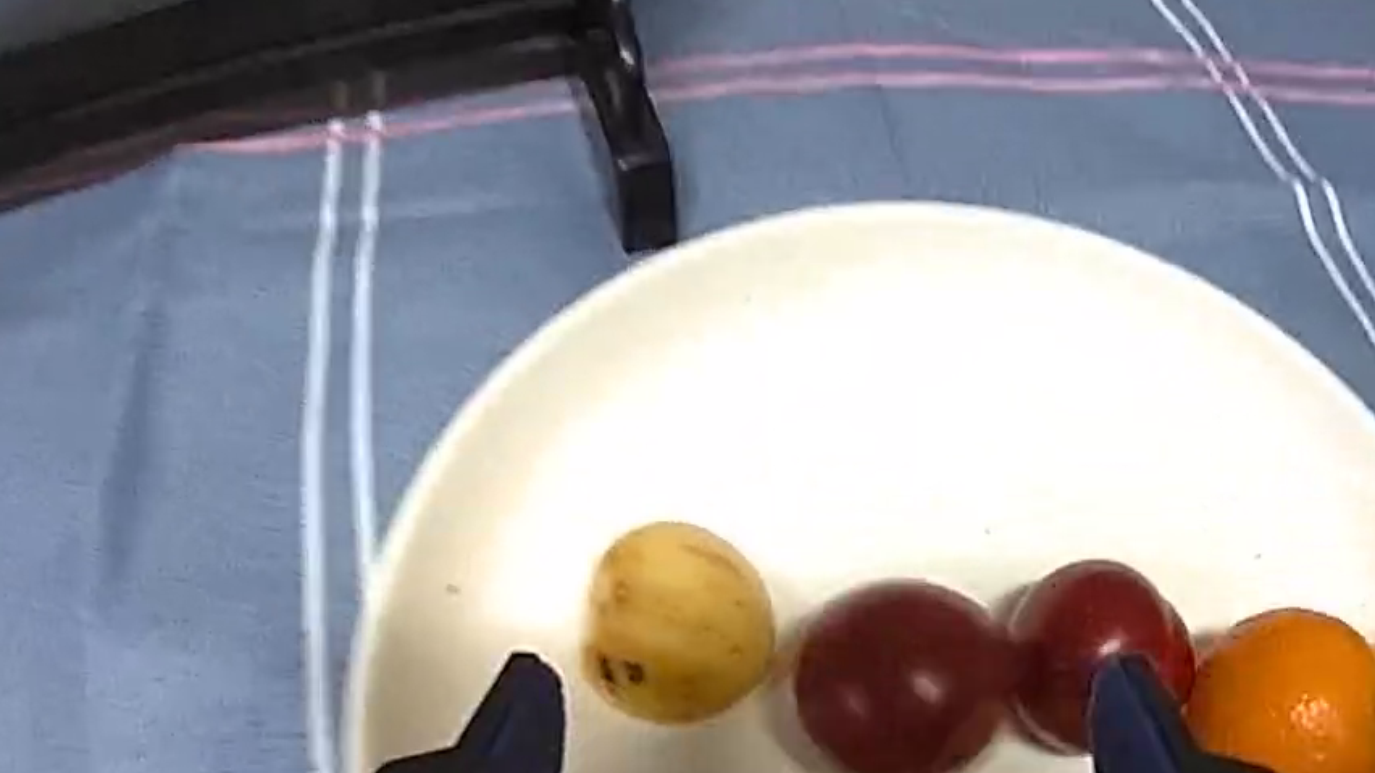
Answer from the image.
Query: Which way, right or left, would the dark red plum travel in the picture if someone kicked it straight away from the pale yellow fruit near [677, 618]?
Result: right
Query: To grab the pale yellow fruit near [677, 618] from the side while staying clear of the dark red plum, approach from its right or left side, camera's view?
Result: left
